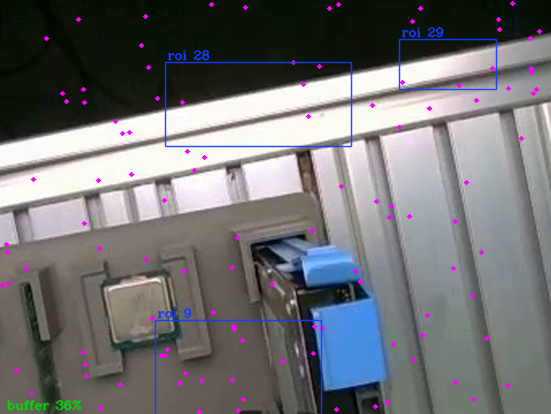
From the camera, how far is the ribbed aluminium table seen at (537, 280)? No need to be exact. 374 mm
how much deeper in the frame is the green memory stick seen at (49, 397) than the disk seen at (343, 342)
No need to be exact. 120 mm
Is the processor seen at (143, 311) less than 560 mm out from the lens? Yes
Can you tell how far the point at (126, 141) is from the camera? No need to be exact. 348 mm
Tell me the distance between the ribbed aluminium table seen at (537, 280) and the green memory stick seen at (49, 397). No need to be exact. 276 mm
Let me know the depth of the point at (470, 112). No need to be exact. 367 mm
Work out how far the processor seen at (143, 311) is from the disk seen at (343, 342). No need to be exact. 159 mm
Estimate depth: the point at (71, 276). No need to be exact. 336 mm
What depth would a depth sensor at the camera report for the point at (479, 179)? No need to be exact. 369 mm
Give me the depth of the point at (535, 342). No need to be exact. 374 mm
